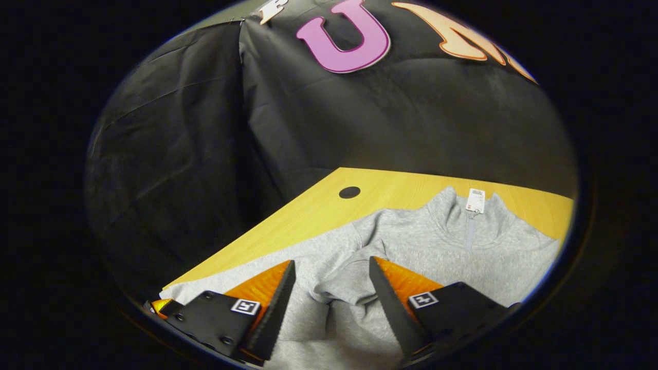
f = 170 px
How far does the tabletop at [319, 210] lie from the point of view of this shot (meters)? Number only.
0.403
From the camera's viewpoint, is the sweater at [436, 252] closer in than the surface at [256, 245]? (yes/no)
yes
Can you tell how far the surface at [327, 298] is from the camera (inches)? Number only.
6.3
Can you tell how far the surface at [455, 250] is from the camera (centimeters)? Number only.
16.8
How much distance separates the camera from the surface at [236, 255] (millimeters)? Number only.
315
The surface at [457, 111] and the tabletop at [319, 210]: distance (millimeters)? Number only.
434
